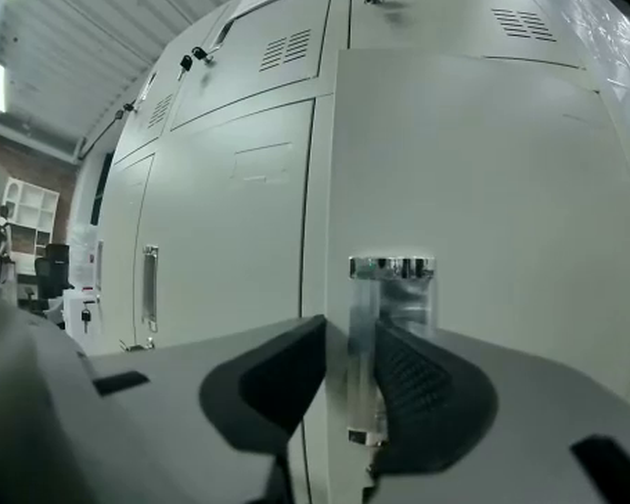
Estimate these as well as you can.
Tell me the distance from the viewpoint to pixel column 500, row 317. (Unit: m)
0.103 metres
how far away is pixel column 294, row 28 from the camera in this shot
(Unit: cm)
19.2 centimetres
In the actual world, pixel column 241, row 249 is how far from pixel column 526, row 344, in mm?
231 millimetres
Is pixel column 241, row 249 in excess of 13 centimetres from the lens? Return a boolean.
true
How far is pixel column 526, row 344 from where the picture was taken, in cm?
9.4 centimetres
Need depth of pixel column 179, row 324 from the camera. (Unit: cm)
22.3 centimetres
